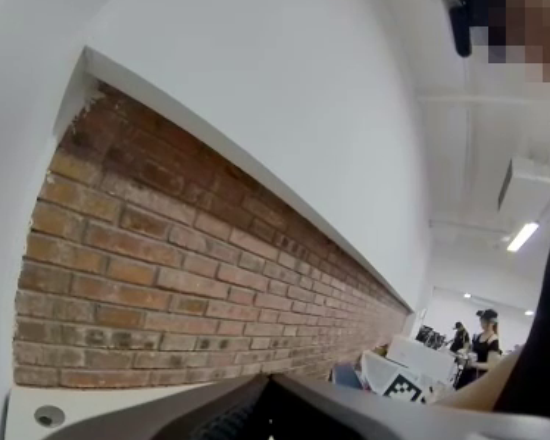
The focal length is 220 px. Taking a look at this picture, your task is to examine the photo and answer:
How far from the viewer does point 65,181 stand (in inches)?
13.61

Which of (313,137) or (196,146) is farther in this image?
(313,137)

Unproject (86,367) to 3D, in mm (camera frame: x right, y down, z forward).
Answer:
(-447, 322, 339)

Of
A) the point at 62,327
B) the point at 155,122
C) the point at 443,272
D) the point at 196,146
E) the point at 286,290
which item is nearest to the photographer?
the point at 62,327

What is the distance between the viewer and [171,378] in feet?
1.645

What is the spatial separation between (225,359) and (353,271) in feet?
3.305

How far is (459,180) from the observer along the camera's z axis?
2438 mm

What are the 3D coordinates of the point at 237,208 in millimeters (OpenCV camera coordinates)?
(-112, -37, 672)

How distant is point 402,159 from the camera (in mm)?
1497

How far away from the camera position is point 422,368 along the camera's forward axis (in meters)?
1.626

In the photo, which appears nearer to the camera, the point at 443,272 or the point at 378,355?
the point at 378,355

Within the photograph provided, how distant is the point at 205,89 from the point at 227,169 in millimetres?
254

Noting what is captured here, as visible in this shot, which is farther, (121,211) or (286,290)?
(286,290)

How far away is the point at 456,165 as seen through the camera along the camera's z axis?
7.512 feet

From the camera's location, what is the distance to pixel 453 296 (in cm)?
373.6

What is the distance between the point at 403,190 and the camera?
1.592m

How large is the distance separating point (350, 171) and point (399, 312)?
313.3 cm

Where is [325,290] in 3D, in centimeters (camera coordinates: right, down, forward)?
(27.4, 36.6, 112.0)

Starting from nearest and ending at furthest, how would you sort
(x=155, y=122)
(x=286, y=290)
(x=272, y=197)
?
(x=155, y=122) → (x=272, y=197) → (x=286, y=290)

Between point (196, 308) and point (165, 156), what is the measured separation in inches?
16.32

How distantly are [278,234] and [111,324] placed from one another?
60.2 centimetres

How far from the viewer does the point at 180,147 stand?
0.528 meters

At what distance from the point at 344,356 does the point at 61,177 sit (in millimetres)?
1938
